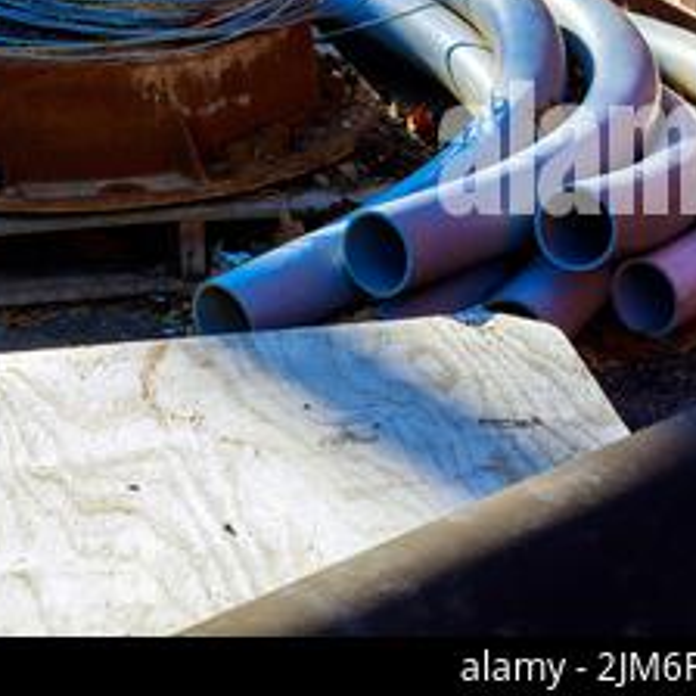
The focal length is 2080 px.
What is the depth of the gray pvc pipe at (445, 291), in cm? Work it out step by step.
Endpoints: (381, 318), (512, 265)
Actual size ≈ 32.9 cm
Apparent size = sqrt((512 - 381)^2 + (318 - 265)^2) = 141 px
Depth = focal length * actual size / apparent size = 2080 * 32.9 / 141 = 485.3 cm
